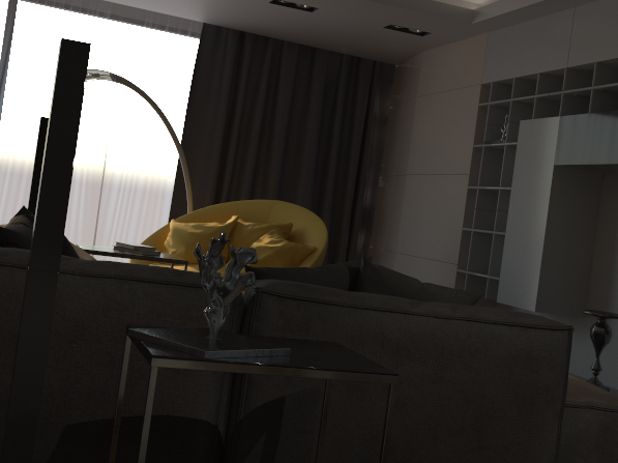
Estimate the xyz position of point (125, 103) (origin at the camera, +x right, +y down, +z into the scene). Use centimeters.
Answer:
(-169, -119, 841)

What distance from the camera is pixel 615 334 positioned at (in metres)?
5.68

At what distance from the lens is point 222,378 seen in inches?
108

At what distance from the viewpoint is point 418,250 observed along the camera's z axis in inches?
300

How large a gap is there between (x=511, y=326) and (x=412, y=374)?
1.19 feet

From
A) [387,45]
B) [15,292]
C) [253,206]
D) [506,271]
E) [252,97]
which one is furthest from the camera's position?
[252,97]

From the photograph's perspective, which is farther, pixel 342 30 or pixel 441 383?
pixel 342 30

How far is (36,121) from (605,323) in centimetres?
520

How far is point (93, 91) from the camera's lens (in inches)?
324

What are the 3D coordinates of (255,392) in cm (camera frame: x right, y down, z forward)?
(-16, 48, 274)

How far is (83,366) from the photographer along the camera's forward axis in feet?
8.61

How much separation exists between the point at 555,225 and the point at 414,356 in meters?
3.38

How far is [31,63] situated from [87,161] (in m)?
0.98

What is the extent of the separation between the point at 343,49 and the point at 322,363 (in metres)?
6.53

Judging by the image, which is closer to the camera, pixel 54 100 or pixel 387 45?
pixel 54 100

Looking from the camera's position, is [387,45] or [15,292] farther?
[387,45]

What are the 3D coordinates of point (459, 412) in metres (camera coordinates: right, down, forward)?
(0.46, 0.55, 2.80)

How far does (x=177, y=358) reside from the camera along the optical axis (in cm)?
205

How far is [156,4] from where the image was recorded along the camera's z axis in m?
7.62

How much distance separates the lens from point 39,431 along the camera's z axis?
8.57 ft

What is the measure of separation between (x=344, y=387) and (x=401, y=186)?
555cm

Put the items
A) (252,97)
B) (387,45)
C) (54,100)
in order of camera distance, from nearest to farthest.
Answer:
1. (54,100)
2. (387,45)
3. (252,97)

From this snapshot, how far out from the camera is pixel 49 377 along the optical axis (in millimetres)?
2608
